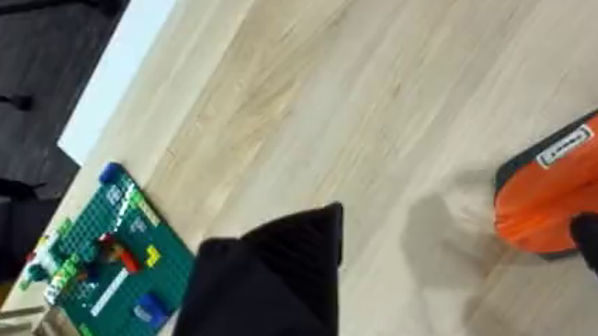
The z-distance from the camera to the spot at pixel (x=13, y=242) is one hundred thirty-one centimetres.
From the viewpoint of this photo, the green brick plate at (x=107, y=273) is fifty-six centimetres away.
Of the spot at pixel (x=447, y=294) and the spot at pixel (x=240, y=132), the camera is farther from the spot at pixel (x=240, y=132).
